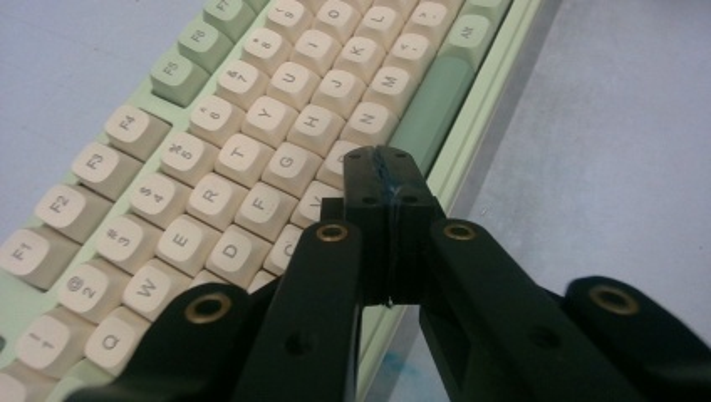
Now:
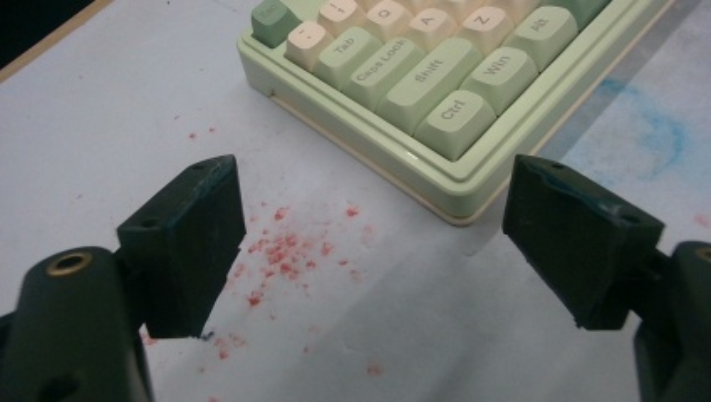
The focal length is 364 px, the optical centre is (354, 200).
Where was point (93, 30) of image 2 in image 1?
out of view
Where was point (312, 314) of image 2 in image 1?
out of view
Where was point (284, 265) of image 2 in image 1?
out of view
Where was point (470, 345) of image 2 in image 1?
out of view
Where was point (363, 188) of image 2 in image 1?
out of view
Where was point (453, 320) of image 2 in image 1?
out of view
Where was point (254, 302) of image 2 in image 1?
out of view
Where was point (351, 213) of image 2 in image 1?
out of view
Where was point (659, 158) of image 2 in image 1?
out of view
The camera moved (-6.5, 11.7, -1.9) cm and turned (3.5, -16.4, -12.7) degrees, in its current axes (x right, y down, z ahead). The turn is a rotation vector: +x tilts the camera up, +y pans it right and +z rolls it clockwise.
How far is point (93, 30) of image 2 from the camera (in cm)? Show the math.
Same point in image 1: out of view, so can't triangulate
Depth ≈ 30.4 cm
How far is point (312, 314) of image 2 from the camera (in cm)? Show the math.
Same point in image 1: out of view, so can't triangulate
Depth ≈ 12.9 cm
